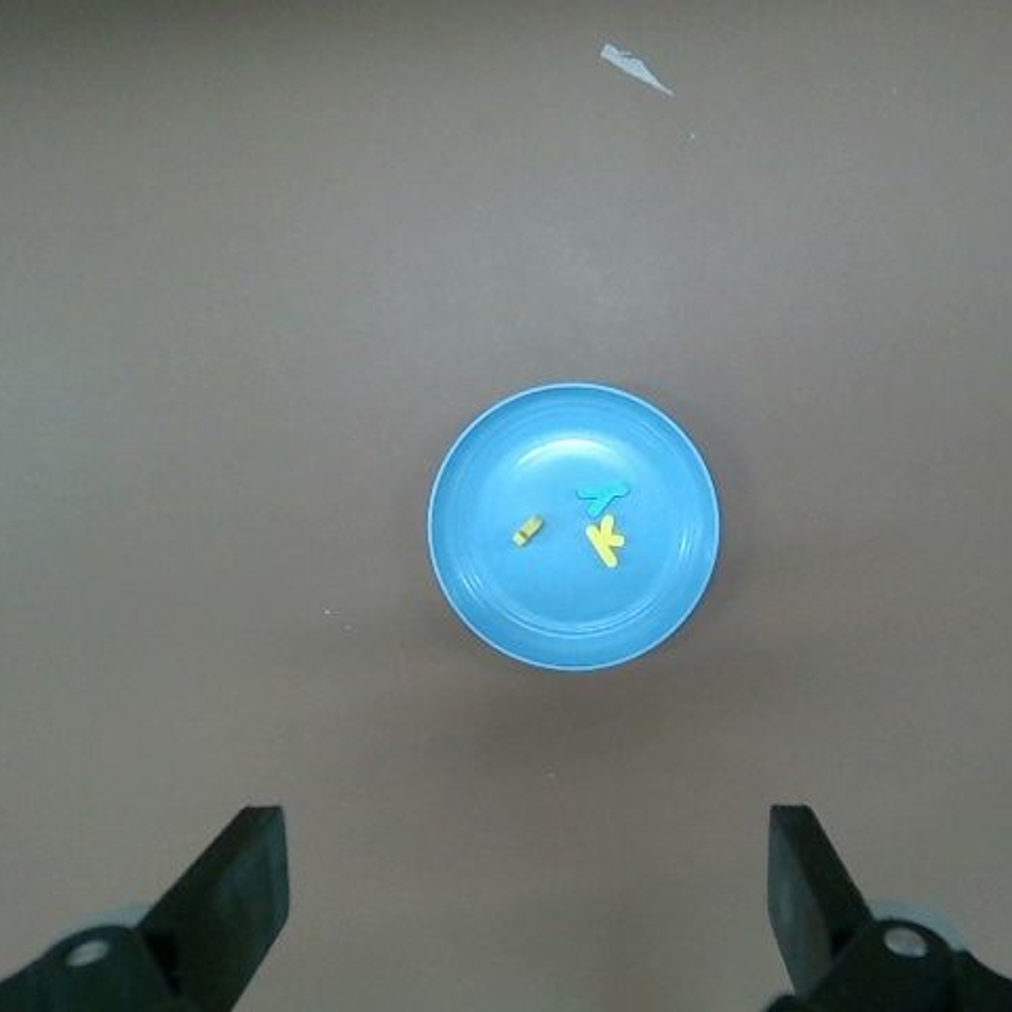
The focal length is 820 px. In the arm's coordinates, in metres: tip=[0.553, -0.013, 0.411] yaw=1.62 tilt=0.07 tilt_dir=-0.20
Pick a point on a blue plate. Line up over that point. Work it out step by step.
Blue plate: pixel (555, 454)
Going straight down, the gripper lands at: (577, 513)
Gap right in the image ~ -0.014 m
Gap up in the image ~ 0.042 m
Image right, in the arm's axes = (cos(yaw), sin(yaw)) = (cos(1.62), sin(1.62)) = (-0.049, 0.999)
Image up, in the arm's axes = (-sin(yaw), cos(yaw)) = (-0.999, -0.049)
Move = gap right * image right + gap up * image up = -0.014 * (-0.049, 0.999) + 0.042 * (-0.999, -0.049) = (-0.041, -0.016) m
New position = tip + move = (0.553, -0.013) + (-0.041, -0.016) = (0.512, -0.029) m
Distance to move = sqrt((-0.041)**2 + (-0.016)**2) = 0.044 m
Already lined up (within 0.02 m)? 0.044 >= 0.02, so no
